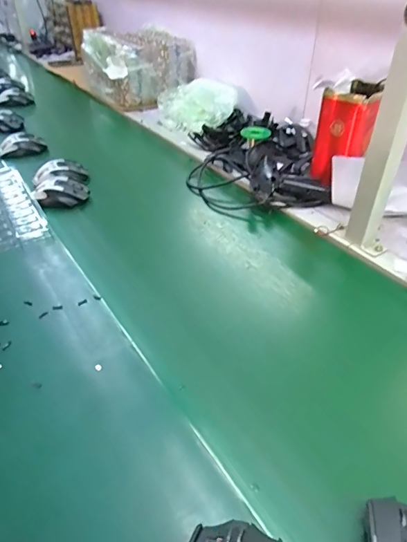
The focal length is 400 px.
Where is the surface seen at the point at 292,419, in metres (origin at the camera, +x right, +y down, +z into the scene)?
(0.195, 0.326, 0.877)

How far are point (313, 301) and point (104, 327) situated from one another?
1.526 ft

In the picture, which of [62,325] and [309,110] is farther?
[309,110]

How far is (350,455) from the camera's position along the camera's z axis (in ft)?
2.764

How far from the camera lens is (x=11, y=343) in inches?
20.10

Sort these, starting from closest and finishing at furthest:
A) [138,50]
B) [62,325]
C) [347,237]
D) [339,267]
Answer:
1. [62,325]
2. [347,237]
3. [339,267]
4. [138,50]

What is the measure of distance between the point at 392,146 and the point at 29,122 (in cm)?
106.8

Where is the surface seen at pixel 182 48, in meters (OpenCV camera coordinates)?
(-0.067, -0.709, 1.273)

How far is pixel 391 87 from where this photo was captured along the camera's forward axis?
54.1 centimetres

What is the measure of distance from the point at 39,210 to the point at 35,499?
0.496 m

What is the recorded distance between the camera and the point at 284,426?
0.878 metres

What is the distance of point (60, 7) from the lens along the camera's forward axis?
165.1 cm

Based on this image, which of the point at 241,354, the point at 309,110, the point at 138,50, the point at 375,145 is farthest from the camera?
the point at 138,50

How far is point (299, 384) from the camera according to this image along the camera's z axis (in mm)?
870

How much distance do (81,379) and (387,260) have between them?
19.90 inches

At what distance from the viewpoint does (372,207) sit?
0.642m

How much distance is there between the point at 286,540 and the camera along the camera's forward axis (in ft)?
2.721

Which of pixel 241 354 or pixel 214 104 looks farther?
pixel 214 104

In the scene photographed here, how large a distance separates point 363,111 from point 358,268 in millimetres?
287

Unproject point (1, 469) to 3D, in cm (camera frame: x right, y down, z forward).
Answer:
(-20.3, 19.9, 40.3)

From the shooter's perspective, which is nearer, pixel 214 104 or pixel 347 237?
pixel 347 237

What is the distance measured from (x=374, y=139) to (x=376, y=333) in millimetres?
404

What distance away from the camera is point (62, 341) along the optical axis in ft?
1.682
